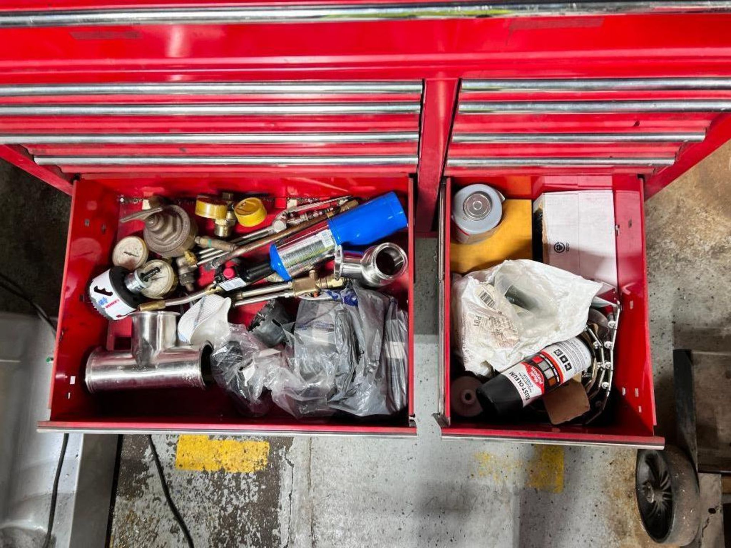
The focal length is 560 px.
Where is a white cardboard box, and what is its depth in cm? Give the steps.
Pixel: (579, 232)
Opposite edges: (554, 192), (614, 286)
Size in the image = √((614 - 554)² + (286 - 192)²) = 112 px
Actual size ≈ 18.9 cm
Depth = focal length · actual size / size in the image = 560 · 18.9 / 112 = 94.5 cm
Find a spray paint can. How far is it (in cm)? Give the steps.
Pixel: (533, 376)
Opposite edges: (482, 405), (588, 347)
Size in the image = √((588 - 482)² + (405 - 347)²) = 121 px
Actual size ≈ 18.8 cm
Depth = focal length · actual size / size in the image = 560 · 18.8 / 121 = 87.0 cm
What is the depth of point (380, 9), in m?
0.565
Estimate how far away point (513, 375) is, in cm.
87.0
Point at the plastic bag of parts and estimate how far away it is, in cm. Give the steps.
Pixel: (515, 312)
Opposite edges: (452, 334), (600, 284)
Size in the image = √((600 - 452)² + (334 - 284)²) = 156 px
Actual size ≈ 24.6 cm
Depth = focal length · actual size / size in the image = 560 · 24.6 / 156 = 88.3 cm
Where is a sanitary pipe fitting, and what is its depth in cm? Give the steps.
Pixel: (150, 359)
Opposite edges: (86, 368), (212, 349)
Size in the image = √((212 - 86)² + (368 - 349)²) = 127 px
Actual size ≈ 21.7 cm
Depth = focal length · actual size / size in the image = 560 · 21.7 / 127 = 95.7 cm
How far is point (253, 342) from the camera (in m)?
0.965
